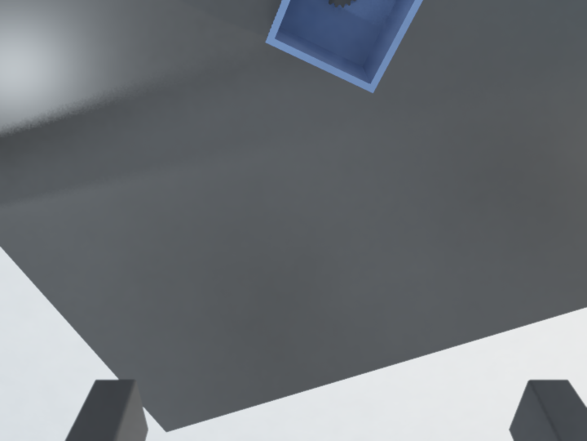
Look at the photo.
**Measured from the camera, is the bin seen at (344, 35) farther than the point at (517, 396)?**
no

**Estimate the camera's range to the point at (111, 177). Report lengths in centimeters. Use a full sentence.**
From where the picture was taken, the point at (111, 177) is about 49.2 cm away.

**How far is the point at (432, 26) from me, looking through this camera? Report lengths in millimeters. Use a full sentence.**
The point at (432, 26) sits 414 mm from the camera.

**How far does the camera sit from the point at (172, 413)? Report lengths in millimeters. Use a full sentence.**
The estimated depth of the point at (172, 413) from the camera is 670 mm.

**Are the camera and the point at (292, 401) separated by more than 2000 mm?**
no

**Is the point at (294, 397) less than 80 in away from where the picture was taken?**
yes

